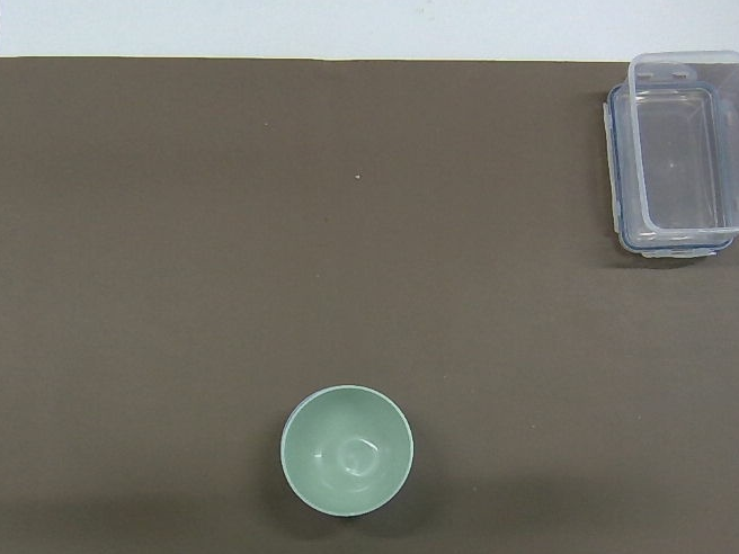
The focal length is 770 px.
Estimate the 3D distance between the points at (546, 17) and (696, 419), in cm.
49.8
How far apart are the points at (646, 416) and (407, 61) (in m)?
0.488
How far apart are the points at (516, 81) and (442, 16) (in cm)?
12.0
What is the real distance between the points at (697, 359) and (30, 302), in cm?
75.0
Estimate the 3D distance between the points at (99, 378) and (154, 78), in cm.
35.4
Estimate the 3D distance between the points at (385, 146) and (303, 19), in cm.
18.7
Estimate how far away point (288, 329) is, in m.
0.870
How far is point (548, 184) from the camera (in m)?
0.885
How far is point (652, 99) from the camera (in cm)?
88.8
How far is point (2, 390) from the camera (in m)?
0.853
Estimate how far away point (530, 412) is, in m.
0.851
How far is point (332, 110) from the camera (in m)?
0.895
